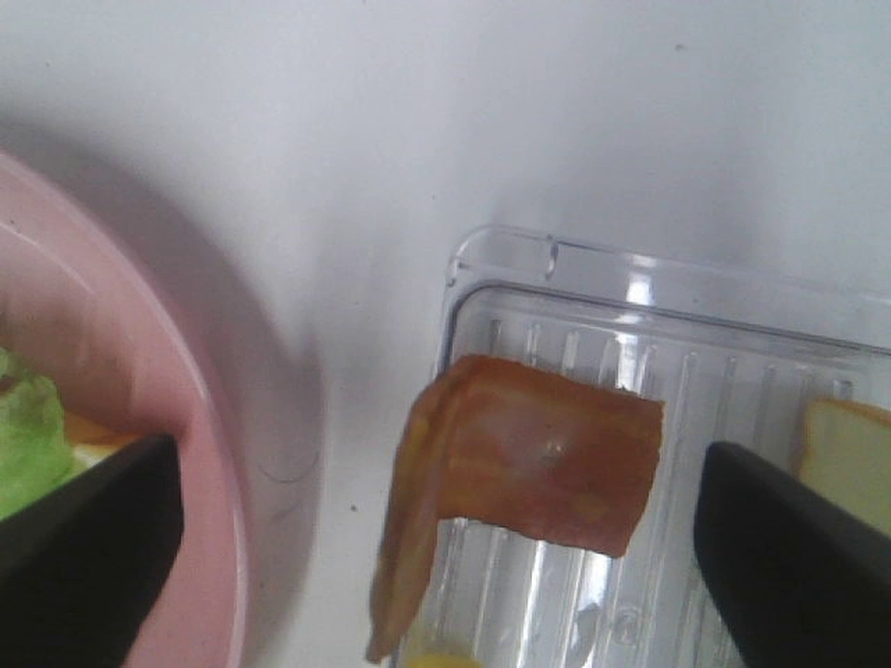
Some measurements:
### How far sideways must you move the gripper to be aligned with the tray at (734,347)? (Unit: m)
Centering the tool tip on the tray at (734,347) calls for a sideways translation of 0.078 m right.

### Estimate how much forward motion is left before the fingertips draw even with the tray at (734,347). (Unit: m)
Measured along the approach axis, the fingertips are short of the tray at (734,347) by 0.068 m.

